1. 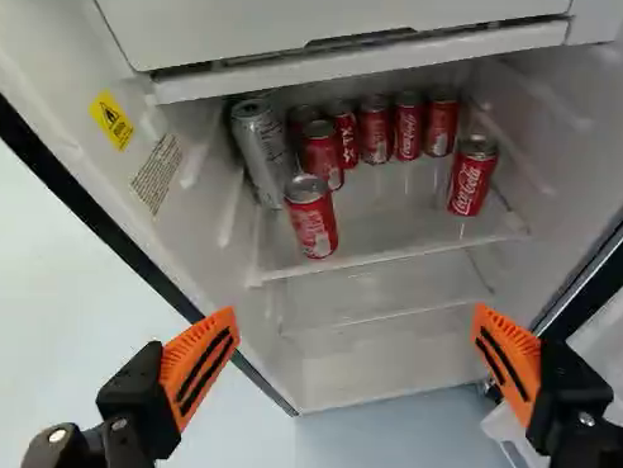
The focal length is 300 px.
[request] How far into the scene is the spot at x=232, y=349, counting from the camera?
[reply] 18.5 cm
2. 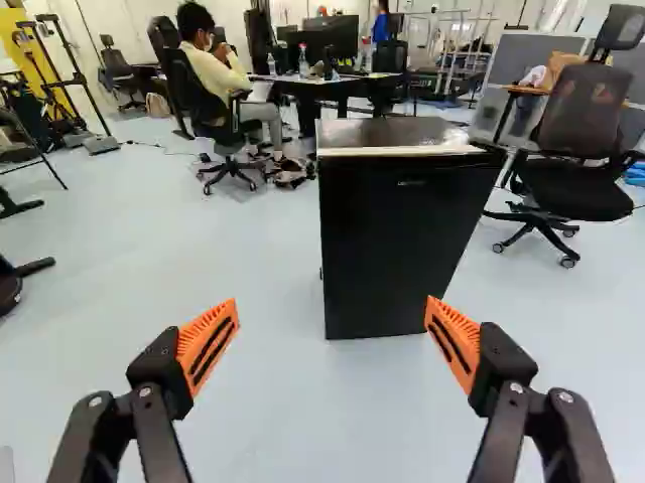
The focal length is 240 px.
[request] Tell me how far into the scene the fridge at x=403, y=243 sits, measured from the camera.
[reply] 72.6 cm
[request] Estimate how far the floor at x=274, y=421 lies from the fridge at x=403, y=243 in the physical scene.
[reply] 74.7 cm
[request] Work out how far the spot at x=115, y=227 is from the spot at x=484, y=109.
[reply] 422.3 cm
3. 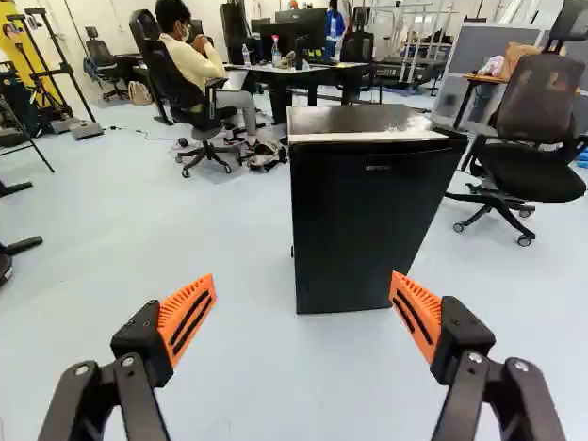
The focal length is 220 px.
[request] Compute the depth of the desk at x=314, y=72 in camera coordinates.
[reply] 190.8 cm
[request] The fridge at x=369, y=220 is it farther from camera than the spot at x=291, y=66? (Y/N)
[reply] N
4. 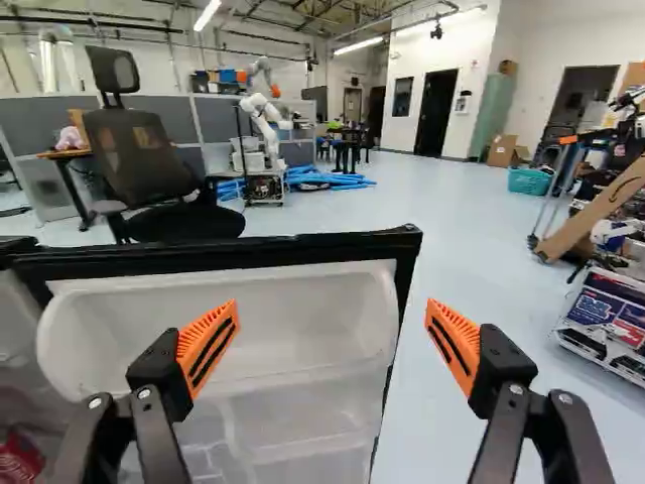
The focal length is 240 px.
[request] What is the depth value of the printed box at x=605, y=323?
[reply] 95.4 cm
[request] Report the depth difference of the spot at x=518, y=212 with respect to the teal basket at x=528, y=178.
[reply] -59.9 cm
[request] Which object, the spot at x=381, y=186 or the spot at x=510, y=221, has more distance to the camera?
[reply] the spot at x=381, y=186
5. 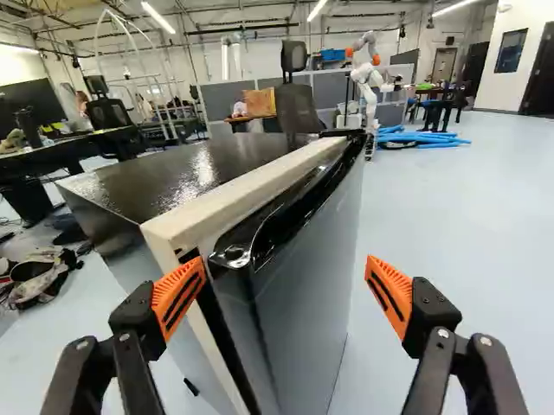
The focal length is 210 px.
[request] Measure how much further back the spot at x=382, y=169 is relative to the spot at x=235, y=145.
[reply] 209.4 cm
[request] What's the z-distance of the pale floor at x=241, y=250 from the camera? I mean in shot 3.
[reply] 139.0 cm
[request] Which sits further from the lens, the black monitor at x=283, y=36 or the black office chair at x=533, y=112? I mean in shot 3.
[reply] the black monitor
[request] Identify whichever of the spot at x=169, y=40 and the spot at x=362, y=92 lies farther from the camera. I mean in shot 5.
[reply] the spot at x=169, y=40
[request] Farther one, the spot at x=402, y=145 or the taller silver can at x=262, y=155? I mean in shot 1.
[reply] the spot at x=402, y=145
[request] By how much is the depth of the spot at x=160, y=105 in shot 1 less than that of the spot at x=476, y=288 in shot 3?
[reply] 81.1 cm
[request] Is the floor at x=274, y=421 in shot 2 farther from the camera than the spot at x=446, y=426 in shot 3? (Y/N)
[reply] Y
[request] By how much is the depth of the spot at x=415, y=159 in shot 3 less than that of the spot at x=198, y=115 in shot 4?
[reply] 233.8 cm
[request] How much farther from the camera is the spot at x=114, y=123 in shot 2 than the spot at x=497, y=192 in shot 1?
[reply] 406.0 cm
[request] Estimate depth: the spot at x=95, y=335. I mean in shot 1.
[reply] 89.8 cm
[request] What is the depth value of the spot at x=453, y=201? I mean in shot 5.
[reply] 172.5 cm
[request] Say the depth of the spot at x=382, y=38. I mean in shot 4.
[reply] 652.0 cm
